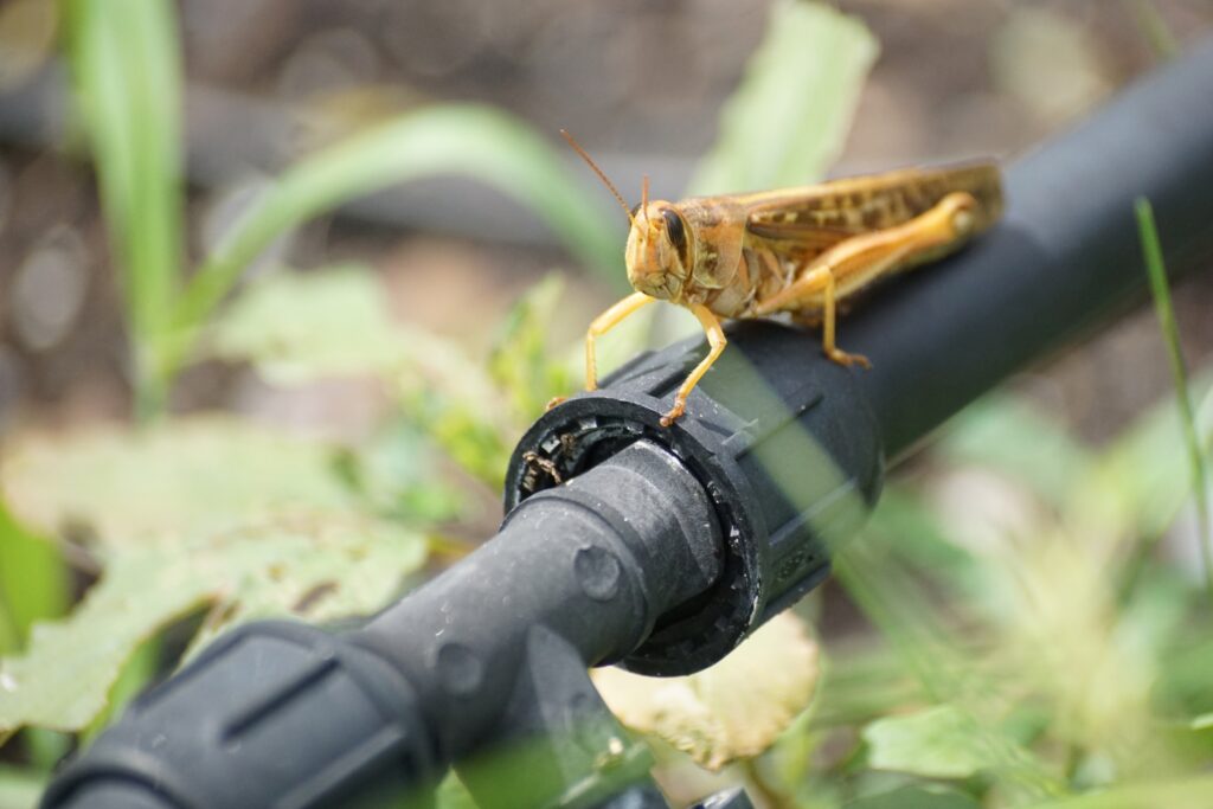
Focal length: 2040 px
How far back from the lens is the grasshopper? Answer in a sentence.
The picture puts the grasshopper at a depth of 25.4 centimetres.
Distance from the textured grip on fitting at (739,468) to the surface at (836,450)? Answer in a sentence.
The segment joining the surface at (836,450) and the textured grip on fitting at (739,468) has a length of 1.7 centimetres.
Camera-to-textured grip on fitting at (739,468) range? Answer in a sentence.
In camera coordinates, the textured grip on fitting at (739,468) has a depth of 20.0 centimetres.
